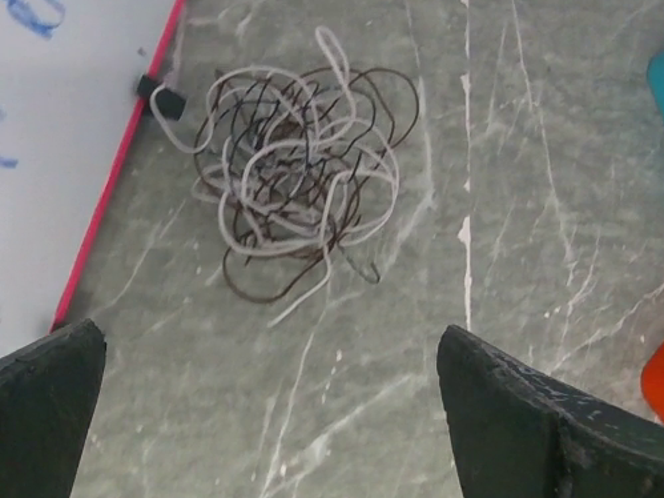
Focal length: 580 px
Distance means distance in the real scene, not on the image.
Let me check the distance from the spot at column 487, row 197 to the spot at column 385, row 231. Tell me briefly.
Around 3.6 in.

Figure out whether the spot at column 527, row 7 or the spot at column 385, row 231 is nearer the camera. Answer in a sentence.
It's the spot at column 385, row 231.

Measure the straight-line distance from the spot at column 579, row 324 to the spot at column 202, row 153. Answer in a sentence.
It comes to 12.5 in.

